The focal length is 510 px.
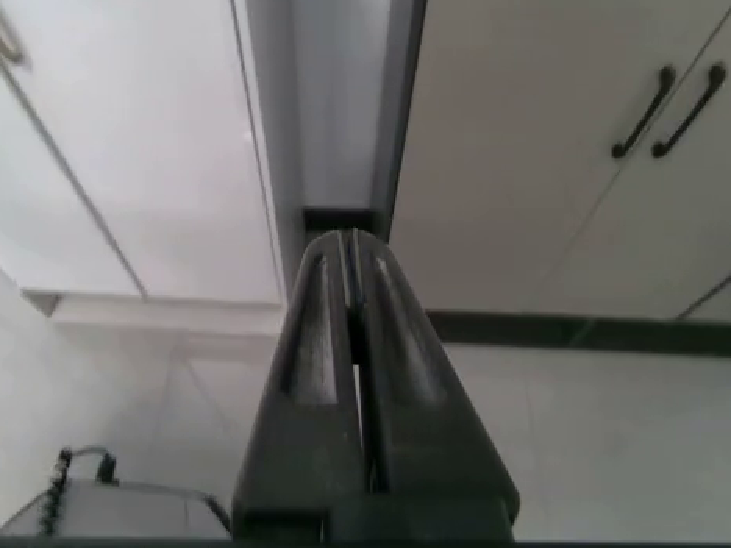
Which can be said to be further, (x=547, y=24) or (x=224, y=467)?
(x=224, y=467)

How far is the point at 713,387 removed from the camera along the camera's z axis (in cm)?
110.2

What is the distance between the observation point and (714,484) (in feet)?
3.40

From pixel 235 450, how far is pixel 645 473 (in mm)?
794

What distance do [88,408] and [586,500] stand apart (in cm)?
98.4

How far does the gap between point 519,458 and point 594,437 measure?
159 millimetres

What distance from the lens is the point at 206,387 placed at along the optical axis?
100.2 cm

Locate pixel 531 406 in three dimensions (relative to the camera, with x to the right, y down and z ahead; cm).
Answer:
(32.9, 26.7, 106.5)

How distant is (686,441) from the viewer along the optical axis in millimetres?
1061

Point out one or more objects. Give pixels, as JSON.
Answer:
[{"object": "dark cabinet", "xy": [564, 136]}, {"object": "white cabinet", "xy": [127, 136]}]

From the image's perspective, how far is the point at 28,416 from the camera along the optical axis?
95.3 cm

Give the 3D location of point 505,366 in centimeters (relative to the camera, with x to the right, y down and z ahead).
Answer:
(28.2, 18.9, 108.5)

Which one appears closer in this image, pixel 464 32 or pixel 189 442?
pixel 464 32

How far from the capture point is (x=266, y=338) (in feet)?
3.40

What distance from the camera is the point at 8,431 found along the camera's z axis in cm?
93.9

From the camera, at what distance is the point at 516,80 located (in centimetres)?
61.0

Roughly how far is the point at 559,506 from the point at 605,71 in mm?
782
